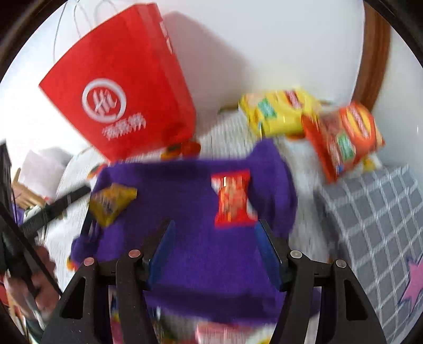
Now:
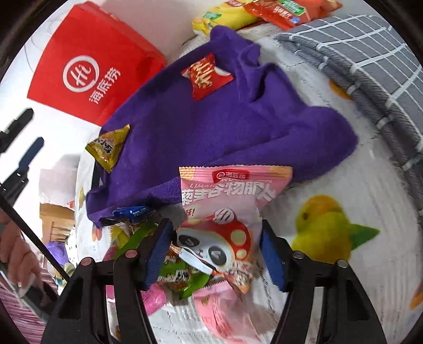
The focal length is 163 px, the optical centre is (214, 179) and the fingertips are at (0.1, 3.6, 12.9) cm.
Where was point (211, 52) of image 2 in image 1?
[249, 170]
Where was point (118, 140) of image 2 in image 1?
[121, 206]
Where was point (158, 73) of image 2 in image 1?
[187, 160]
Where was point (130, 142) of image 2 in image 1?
[132, 213]
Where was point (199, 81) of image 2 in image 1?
[227, 211]
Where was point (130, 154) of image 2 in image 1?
[129, 227]
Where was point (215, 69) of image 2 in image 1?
[246, 205]
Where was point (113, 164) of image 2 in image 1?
[109, 224]
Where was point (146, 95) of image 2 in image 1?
[165, 171]
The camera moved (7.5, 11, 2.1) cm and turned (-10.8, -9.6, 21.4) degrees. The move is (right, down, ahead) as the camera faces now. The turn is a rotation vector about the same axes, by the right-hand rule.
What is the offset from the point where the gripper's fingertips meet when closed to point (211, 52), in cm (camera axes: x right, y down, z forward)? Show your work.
In image 1: (249, 170)
Lens distortion: too large to triangulate
Estimated depth ≈ 18.3 cm
Right of the camera ≈ -0.4 cm
Down from the camera ≈ -18.4 cm
From the fingertips = (right, down, depth) - fingertips = (-0.4, -18.4, 18.3) - (0.1, 3.6, 12.9) = (-0.5, -22.0, 5.4) cm
Between the fingers? no
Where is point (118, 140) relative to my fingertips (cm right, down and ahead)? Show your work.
In image 1: (121, 206)
Lens distortion: too large to triangulate
Estimated depth ≈ 24.7 cm
Right of the camera ≈ -16.9 cm
Down from the camera ≈ -6.9 cm
From the fingertips = (right, down, depth) - fingertips = (-16.9, -6.9, 24.7) - (0.1, 3.6, 12.9) = (-17.0, -10.5, 11.8) cm
Between the fingers? no
